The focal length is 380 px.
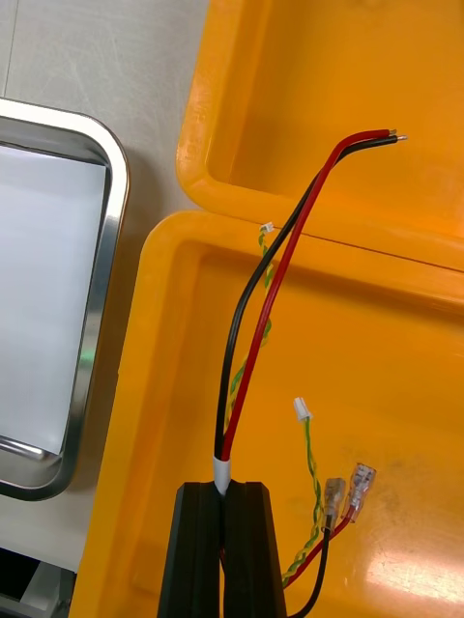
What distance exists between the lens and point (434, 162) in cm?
23.3

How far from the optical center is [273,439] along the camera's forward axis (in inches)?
10.46

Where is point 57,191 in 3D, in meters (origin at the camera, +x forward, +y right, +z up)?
(0.260, -0.114, 0.080)

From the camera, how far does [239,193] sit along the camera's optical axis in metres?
0.18

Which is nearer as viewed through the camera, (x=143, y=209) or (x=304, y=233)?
(x=304, y=233)

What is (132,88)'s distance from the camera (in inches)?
9.81

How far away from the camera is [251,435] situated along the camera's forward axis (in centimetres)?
26.7

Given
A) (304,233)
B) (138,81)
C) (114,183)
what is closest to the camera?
(304,233)

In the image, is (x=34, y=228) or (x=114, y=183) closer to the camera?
(x=114, y=183)

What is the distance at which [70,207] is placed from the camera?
260mm

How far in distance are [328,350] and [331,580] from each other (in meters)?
0.17

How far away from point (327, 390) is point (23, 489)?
0.22 m

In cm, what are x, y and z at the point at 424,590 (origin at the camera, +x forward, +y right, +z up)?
(26.7, 14.2, -20.0)

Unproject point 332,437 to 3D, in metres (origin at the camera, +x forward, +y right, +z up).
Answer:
(0.261, 0.074, -0.089)

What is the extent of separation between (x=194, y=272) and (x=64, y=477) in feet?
0.54

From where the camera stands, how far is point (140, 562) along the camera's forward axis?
0.29m

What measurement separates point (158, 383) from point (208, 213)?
111mm

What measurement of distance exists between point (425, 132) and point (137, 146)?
183mm

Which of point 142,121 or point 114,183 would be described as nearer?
point 114,183

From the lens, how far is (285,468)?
0.27m

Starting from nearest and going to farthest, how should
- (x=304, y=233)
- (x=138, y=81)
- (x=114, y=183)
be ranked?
(x=304, y=233) → (x=114, y=183) → (x=138, y=81)

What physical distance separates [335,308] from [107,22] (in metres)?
0.24

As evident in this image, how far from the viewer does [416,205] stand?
0.779ft
